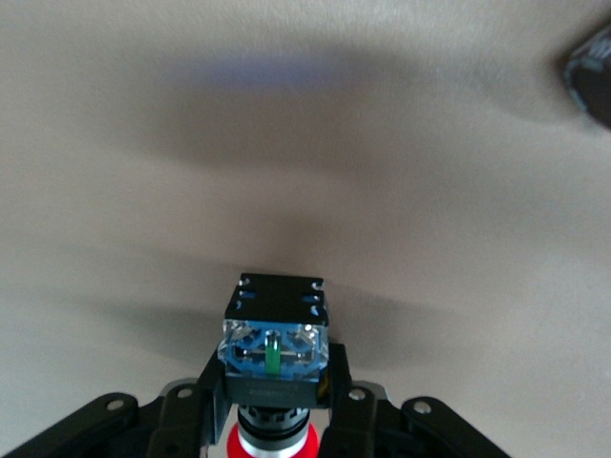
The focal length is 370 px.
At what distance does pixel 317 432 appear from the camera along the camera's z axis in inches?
6.92

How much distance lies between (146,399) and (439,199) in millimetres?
158

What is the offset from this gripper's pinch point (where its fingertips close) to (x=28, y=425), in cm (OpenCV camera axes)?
(-12.9, 3.8, 2.0)

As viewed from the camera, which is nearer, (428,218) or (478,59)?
(478,59)

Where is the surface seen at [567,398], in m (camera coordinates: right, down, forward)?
(0.115, 0.074, 0.162)

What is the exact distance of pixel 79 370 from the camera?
0.547 ft

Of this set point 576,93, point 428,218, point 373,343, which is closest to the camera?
point 576,93

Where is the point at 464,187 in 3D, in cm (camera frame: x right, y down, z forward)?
(5.3, -1.4, 12.4)

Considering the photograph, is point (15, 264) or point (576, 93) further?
point (15, 264)

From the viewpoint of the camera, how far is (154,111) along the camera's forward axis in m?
0.12

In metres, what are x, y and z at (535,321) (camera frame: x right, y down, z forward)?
(0.090, 0.036, 0.145)

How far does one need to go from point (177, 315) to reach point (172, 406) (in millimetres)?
46

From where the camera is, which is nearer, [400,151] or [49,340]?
[400,151]

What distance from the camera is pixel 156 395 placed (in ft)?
0.56

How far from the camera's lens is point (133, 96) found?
0.12 m

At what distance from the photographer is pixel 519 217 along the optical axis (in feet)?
0.42

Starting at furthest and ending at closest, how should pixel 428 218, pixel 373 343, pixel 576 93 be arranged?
pixel 373 343 → pixel 428 218 → pixel 576 93

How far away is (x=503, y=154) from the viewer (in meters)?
0.12

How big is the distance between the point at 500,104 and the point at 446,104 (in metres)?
0.02

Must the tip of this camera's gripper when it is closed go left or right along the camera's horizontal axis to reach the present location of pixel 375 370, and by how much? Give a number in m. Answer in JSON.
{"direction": "right", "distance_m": 0.040}

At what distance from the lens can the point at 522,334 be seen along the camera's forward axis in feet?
0.49

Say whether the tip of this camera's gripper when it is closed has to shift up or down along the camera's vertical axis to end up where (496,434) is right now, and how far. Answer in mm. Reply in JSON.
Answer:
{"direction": "down", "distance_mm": 37}

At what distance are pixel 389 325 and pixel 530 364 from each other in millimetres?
64

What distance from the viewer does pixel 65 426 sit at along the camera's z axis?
0.10m

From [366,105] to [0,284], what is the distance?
0.16 m

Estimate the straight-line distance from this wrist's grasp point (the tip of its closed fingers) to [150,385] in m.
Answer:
0.06
